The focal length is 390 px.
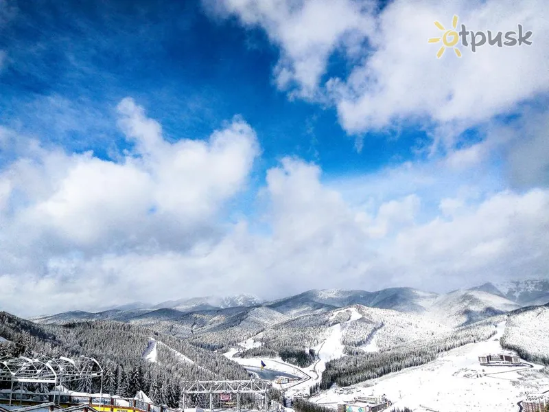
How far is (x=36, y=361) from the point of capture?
57469 mm

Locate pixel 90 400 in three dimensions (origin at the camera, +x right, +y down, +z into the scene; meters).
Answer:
(-27.59, 29.24, 59.12)

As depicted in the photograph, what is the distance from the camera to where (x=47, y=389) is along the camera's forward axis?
6378 centimetres

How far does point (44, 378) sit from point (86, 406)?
34.6 metres

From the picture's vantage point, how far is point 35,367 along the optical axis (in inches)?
2258

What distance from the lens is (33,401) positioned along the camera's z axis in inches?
2387

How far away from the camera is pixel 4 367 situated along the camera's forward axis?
2594 inches

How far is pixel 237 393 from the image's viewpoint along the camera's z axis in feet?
253

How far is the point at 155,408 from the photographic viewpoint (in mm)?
57844

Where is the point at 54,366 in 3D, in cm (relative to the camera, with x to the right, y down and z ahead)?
(-4400, 3206, 7869)

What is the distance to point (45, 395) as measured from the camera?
6381cm

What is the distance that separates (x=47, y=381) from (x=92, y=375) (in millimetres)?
8774

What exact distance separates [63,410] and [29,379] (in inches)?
1290

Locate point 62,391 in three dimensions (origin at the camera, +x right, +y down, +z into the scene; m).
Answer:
(-35.52, 31.15, 66.00)

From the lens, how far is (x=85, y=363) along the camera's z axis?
2670 inches
